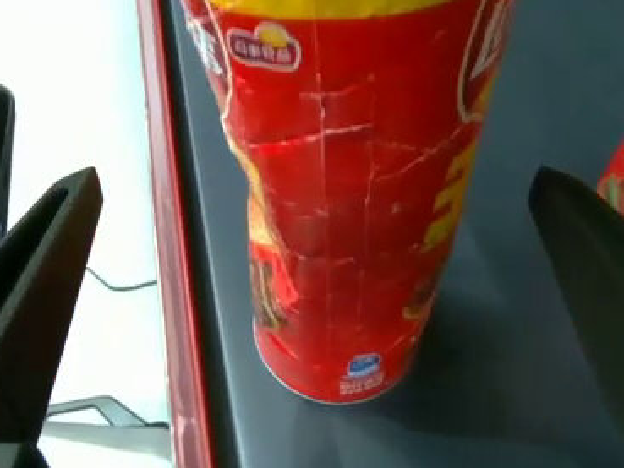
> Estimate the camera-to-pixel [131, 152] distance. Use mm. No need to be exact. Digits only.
1435
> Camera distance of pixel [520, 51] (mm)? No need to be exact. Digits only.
301
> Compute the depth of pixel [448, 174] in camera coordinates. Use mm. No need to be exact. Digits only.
108
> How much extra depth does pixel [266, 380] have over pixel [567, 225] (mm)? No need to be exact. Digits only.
107
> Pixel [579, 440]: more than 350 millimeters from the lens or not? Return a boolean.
False
